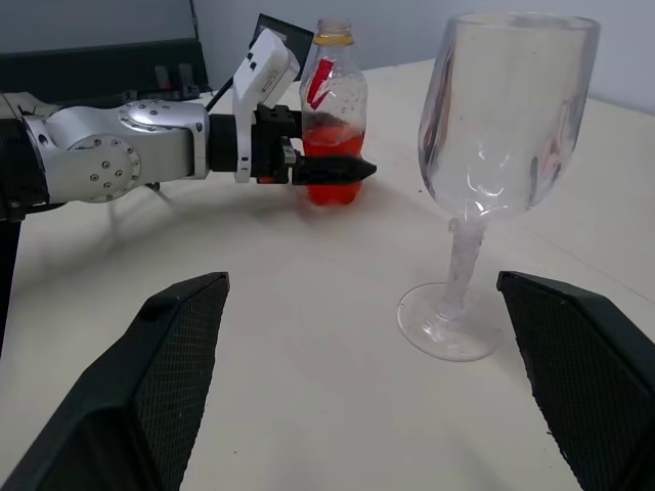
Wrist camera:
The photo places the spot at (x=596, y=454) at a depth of 68 mm.
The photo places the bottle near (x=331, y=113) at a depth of 337 mm.
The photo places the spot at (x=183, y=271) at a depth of 303 mm.
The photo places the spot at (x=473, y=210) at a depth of 191 mm.
